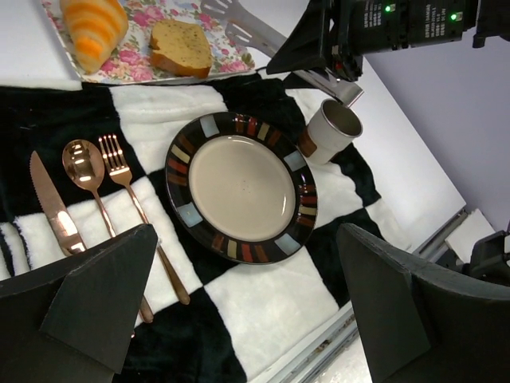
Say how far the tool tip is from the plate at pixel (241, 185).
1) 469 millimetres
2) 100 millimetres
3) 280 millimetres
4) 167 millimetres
3)
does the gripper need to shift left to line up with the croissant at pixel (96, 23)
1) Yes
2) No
1)
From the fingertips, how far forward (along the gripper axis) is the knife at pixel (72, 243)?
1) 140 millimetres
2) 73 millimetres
2)
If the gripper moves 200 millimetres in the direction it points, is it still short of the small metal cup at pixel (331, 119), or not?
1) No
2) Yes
2)
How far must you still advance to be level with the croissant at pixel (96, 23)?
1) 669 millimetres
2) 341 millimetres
2)
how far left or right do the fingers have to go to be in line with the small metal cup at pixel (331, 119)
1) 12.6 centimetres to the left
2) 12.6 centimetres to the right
2)
